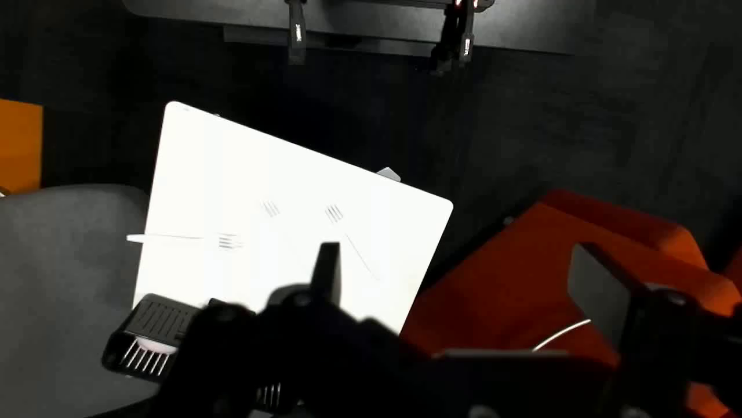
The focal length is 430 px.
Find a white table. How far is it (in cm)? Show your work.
Pixel: (197, 175)
Edge pixels: (149, 202), (414, 297)
Apparent size = √((414 - 149)² + (297 - 202)²) = 282 px
Real size ≈ 44.2 cm
Depth = focal length × real size / apparent size = 430 × 44.2 / 282 = 67.4 cm
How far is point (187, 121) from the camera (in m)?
0.598
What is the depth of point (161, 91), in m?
1.222
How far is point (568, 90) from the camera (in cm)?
162.3
